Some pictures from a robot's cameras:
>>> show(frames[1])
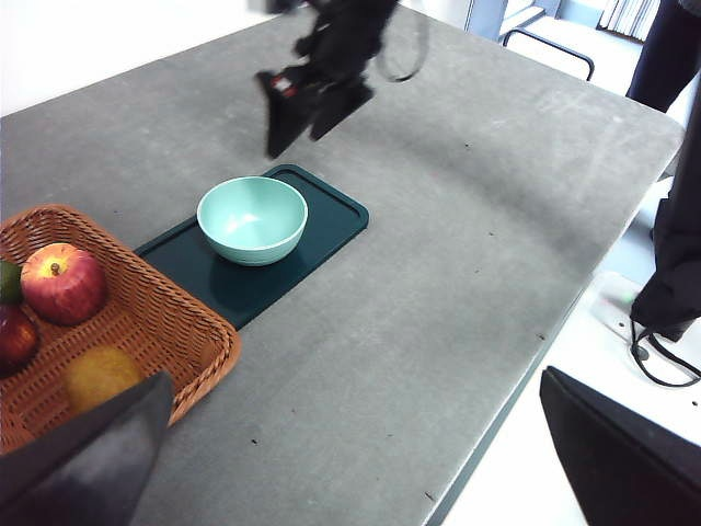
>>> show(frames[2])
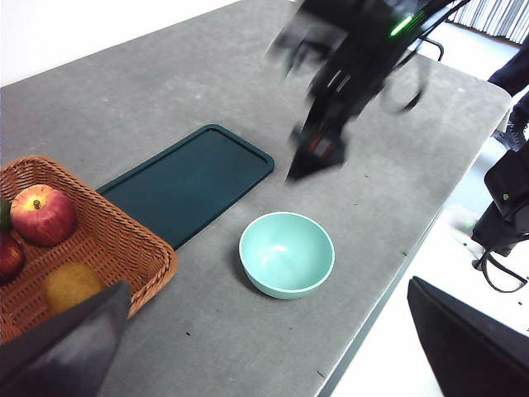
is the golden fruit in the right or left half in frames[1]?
Left.
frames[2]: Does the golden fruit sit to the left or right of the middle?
Left.
